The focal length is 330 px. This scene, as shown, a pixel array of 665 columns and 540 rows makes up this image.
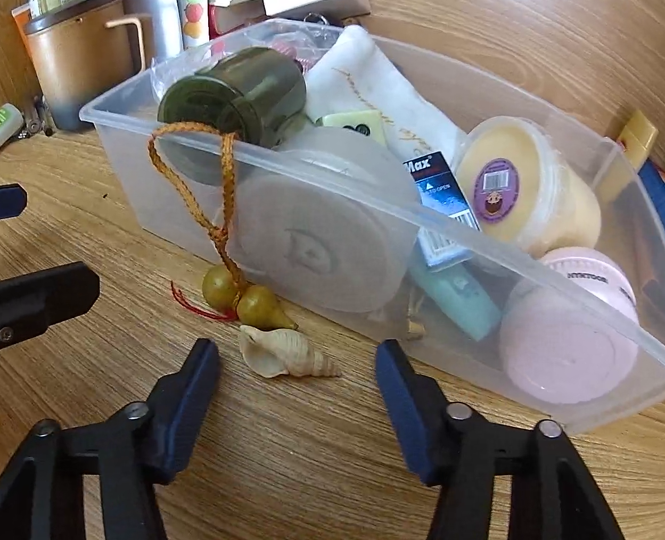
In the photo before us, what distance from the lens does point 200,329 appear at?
0.127 meters

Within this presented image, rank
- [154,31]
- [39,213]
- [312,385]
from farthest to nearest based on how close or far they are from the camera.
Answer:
1. [154,31]
2. [39,213]
3. [312,385]

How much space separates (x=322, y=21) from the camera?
207 millimetres

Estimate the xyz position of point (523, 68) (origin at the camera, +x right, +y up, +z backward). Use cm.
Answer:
(18.6, 18.5, -22.8)

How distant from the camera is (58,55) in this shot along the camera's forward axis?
13.8cm

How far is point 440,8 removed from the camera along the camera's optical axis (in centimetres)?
21.6

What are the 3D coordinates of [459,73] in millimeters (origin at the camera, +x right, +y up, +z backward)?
(81, 118, -164)

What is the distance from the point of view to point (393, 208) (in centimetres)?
7.5

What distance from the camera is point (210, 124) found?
8.8cm

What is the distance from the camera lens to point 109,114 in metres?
0.090

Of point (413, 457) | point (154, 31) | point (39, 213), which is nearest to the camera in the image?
point (413, 457)

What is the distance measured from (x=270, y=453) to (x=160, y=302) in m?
0.080

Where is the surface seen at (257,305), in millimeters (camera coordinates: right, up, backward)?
(-28, -14, -122)

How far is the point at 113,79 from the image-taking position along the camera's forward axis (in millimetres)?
187

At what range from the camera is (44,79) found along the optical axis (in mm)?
151

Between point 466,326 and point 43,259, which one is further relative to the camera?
point 43,259

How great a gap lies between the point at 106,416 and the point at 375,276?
11.5cm

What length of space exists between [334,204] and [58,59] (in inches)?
9.85

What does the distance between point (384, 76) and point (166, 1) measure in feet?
0.603

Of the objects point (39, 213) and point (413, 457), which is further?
point (39, 213)

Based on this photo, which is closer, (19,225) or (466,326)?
(466,326)

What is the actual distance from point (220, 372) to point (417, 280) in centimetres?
8.0
